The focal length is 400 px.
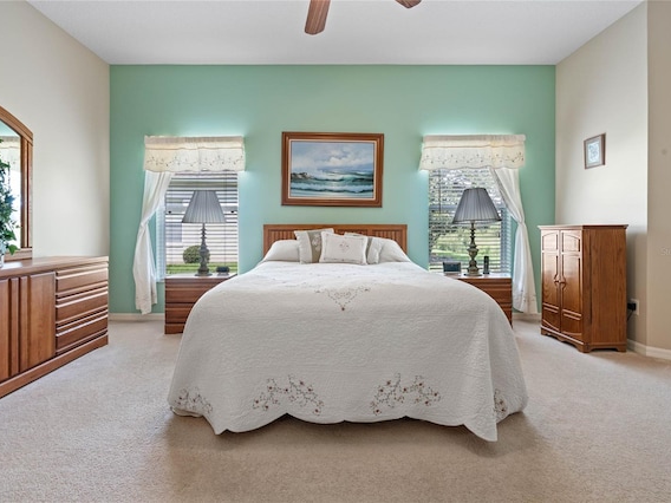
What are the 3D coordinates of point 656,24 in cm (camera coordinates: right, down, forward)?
(273, -194, 352)

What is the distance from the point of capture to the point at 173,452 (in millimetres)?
1881

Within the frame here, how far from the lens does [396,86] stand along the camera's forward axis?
4.72m

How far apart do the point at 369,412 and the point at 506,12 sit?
11.9 feet

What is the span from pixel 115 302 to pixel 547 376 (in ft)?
14.7

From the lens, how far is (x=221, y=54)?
4.40m

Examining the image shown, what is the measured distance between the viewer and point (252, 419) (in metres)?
2.01

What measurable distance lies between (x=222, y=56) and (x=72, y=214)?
7.58 feet

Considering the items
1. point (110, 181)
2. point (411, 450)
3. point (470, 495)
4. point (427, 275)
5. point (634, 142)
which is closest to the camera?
point (470, 495)

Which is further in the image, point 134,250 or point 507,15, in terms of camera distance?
point 134,250

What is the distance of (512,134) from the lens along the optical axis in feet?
15.7

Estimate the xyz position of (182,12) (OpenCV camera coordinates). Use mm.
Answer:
(-1372, -2142, 3587)

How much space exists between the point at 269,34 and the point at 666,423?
4.32 m

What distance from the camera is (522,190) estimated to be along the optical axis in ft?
15.8

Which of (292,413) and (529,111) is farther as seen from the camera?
(529,111)

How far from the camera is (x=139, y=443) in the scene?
1960 mm

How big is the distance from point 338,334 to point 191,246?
10.5 ft

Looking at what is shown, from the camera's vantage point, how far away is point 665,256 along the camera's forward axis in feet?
11.5

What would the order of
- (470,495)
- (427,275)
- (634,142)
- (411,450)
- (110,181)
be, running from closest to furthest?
(470,495), (411,450), (427,275), (634,142), (110,181)

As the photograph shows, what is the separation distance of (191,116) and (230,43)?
3.19ft

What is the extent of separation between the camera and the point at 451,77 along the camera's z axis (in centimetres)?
475

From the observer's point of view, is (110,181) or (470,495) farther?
(110,181)

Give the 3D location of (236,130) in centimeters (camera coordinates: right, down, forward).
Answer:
(-115, -140, 467)
